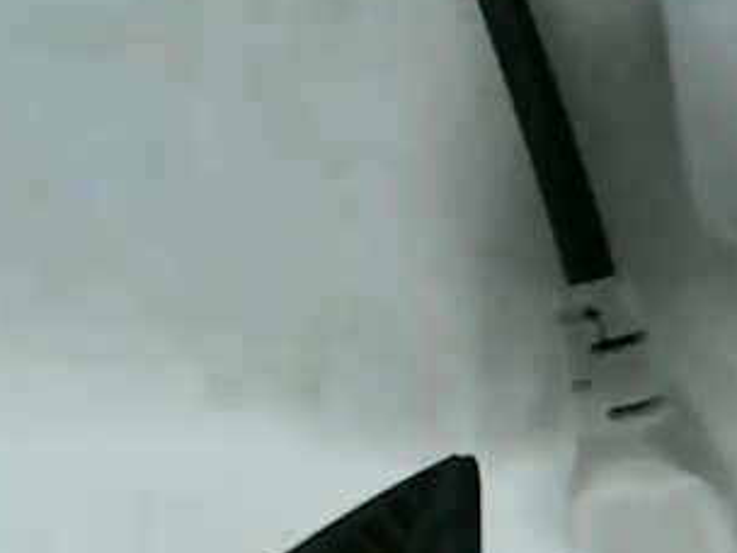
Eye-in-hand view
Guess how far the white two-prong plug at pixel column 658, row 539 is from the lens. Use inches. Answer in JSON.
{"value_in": 4.5}
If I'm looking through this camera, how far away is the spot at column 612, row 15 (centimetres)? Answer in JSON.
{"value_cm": 10.9}
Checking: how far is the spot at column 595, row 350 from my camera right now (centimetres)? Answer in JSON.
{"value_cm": 11.4}
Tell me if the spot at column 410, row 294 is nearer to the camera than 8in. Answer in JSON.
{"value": true}
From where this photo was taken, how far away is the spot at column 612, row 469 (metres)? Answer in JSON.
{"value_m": 0.113}
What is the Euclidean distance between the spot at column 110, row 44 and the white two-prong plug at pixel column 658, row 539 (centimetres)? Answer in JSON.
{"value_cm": 7.7}
